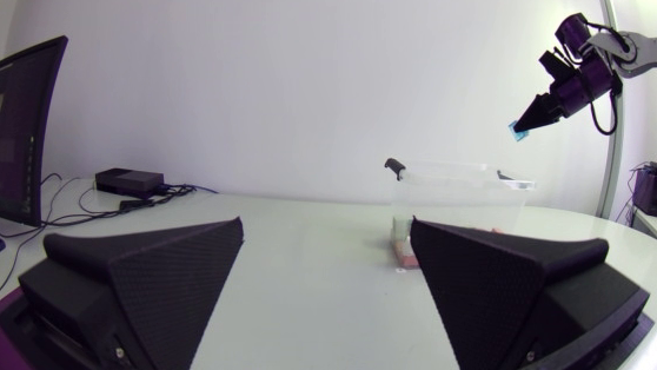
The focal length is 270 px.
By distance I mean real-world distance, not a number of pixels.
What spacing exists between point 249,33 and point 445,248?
82.0 centimetres

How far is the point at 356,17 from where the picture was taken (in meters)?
0.681

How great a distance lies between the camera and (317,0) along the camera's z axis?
2.178 ft

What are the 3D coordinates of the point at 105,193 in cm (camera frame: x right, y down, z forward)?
(-71.5, 5.2, 63.8)

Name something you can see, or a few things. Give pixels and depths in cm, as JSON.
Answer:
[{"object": "container", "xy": [460, 191], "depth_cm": 39.9}]

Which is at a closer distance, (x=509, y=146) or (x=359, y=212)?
(x=359, y=212)

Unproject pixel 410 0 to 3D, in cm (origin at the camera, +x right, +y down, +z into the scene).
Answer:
(26.3, -57.1, 66.4)

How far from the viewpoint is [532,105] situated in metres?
0.281

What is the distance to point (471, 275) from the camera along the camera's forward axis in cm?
6.6

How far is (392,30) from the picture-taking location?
693mm

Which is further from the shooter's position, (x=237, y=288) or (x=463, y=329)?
(x=237, y=288)

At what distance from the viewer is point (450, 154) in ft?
2.629

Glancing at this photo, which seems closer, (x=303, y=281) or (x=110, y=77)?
(x=303, y=281)

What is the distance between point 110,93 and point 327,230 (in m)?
0.933

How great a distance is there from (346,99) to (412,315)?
0.606 metres

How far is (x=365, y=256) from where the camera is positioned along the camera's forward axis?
0.506 meters

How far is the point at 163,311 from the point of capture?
5.5 cm

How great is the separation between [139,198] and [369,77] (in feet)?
2.573
